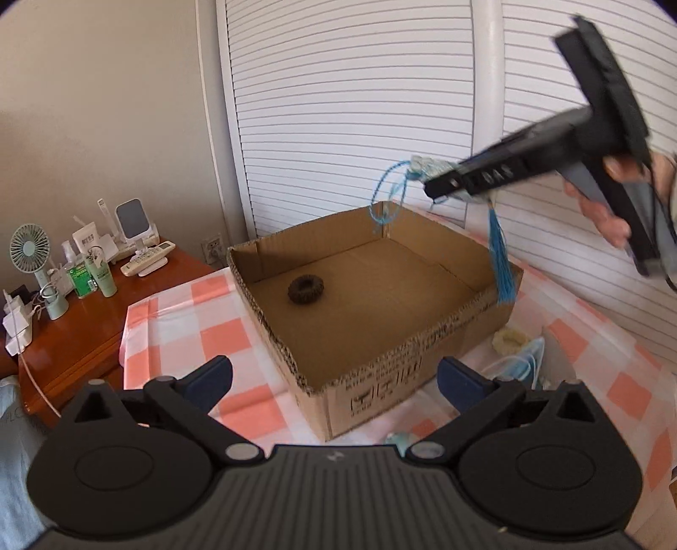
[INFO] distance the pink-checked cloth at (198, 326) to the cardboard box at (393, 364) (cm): 26.1
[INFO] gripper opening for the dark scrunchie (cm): 4.3
